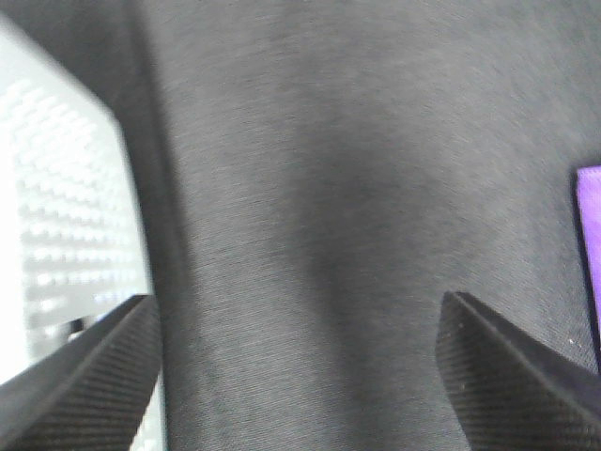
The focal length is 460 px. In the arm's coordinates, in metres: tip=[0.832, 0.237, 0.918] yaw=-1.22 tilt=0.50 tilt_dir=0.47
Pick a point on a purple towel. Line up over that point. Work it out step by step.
Purple towel: pixel (589, 176)
Where the gripper would land: (309, 290)
Gap right in the picture ≈ 0.176 m
Gap up in the picture ≈ 0.075 m
Picture right, in the arm's axes = (cos(yaw), sin(yaw)) = (cos(-1.22), sin(-1.22)) = (0.344, -0.939)
Picture up, in the arm's axes = (-sin(yaw), cos(yaw)) = (0.939, 0.344)
Move = gap right × picture right + gap up × picture up = 0.176 × (0.344, -0.939) + 0.075 × (0.939, 0.344) = (0.131, -0.139) m
Goal = tip + move = (0.832, 0.237) + (0.131, -0.139) = (0.963, 0.098) m
Distance to move = √(0.131² + (-0.139)²) = 0.191 m
Already lined up (within 0.02 m)? 0.191 ≥ 0.02, so no
